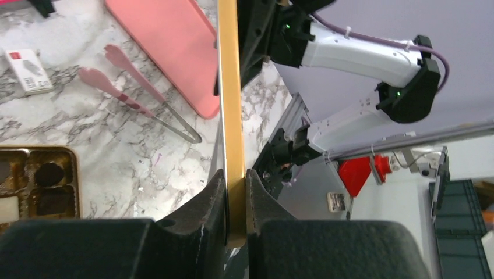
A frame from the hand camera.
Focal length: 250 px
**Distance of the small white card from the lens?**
Somewhere near 32.1 cm.

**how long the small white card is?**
About 5.7 cm, I think.

